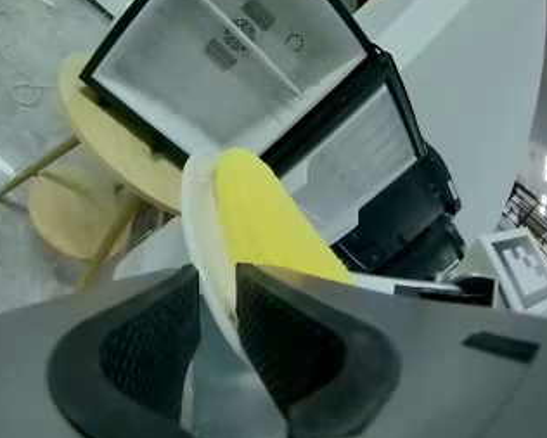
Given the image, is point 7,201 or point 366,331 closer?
point 366,331

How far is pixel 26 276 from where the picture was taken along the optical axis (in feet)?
2.24

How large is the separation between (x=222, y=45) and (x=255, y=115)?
0.21m

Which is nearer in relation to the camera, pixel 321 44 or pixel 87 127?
pixel 87 127

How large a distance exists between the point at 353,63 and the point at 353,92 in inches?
2.90

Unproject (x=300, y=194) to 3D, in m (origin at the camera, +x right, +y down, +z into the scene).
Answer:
(0.067, -0.058, 0.661)

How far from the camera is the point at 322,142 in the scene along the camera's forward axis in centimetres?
53.2

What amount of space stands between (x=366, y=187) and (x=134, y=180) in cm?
61.0

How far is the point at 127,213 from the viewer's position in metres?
0.62

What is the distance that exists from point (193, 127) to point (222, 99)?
0.12 m

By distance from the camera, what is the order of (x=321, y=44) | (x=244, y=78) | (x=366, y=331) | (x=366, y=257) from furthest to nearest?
(x=366, y=257)
(x=244, y=78)
(x=321, y=44)
(x=366, y=331)

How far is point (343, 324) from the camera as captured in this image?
7.6 cm

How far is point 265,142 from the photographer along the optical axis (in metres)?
0.56

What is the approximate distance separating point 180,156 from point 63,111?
0.26 m

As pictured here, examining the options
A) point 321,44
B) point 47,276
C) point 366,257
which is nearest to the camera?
point 321,44

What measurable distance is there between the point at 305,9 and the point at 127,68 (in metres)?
0.45

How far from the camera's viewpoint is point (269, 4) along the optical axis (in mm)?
512

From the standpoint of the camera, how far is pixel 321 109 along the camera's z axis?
20.71 inches

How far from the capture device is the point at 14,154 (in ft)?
2.53

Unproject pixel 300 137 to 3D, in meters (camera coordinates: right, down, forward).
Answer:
(0.059, -0.163, 0.524)

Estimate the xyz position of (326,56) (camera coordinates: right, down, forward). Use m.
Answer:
(0.144, -0.378, 0.553)

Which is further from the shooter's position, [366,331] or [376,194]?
[376,194]

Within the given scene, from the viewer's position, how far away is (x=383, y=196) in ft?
3.72
